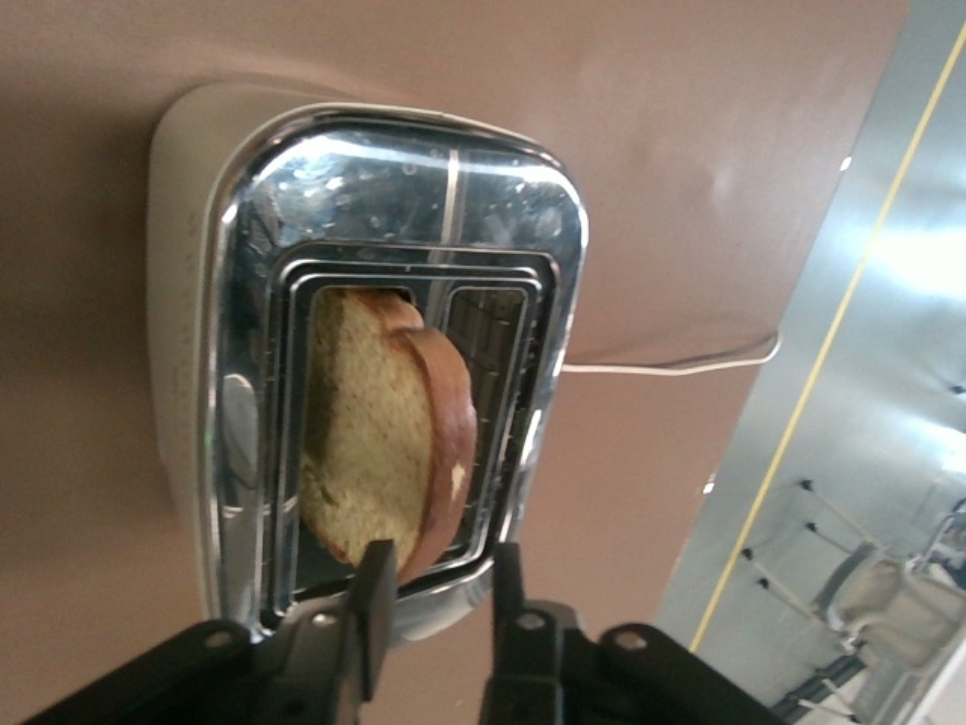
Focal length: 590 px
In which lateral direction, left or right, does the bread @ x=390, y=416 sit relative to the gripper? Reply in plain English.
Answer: Relative to the end effector, the bread @ x=390, y=416 falls on the left.
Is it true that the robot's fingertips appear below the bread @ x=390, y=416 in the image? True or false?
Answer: True.
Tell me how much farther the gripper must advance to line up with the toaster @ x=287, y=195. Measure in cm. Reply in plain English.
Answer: Measured along the approach axis, the fingertips are short of the toaster @ x=287, y=195 by 2.8cm.
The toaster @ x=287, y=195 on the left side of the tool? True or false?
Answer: true
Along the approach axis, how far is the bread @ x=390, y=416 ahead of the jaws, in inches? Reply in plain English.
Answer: The approach depth from the fingertips to the bread @ x=390, y=416 is about 1.7in.
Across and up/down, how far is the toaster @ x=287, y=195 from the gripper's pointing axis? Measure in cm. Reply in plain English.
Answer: The sideways and vertical offset from the gripper's axis to the toaster @ x=287, y=195 is 5.0cm left and 10.9cm up.
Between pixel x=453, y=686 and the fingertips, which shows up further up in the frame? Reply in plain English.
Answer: The fingertips are further up in the frame.
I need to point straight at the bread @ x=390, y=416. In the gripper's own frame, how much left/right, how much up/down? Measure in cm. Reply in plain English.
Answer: Aligning the claw with the bread @ x=390, y=416 in the tool frame takes 2.2cm left and 3.7cm up.
